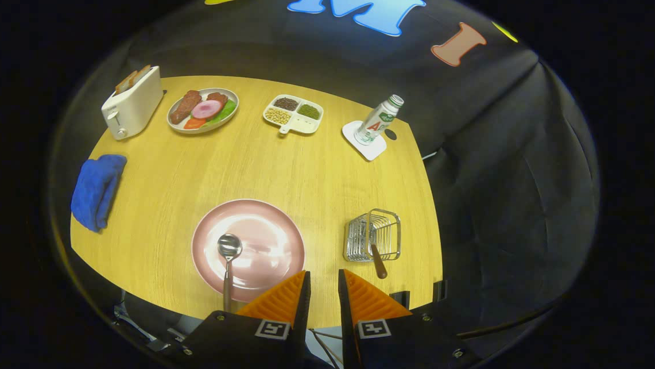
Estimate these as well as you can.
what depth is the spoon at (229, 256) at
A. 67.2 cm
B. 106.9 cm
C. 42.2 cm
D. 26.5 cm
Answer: D
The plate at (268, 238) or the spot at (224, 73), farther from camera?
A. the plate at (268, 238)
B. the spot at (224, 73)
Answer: B
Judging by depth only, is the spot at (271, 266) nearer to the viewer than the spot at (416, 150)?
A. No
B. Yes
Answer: B
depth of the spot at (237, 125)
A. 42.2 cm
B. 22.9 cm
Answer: A
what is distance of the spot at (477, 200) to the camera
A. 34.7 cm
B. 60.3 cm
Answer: B
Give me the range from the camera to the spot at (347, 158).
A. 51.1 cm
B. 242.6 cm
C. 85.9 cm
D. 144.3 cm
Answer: A
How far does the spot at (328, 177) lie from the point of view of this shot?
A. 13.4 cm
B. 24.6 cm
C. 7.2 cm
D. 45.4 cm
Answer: D
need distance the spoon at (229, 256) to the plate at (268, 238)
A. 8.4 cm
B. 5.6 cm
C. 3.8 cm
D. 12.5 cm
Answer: A
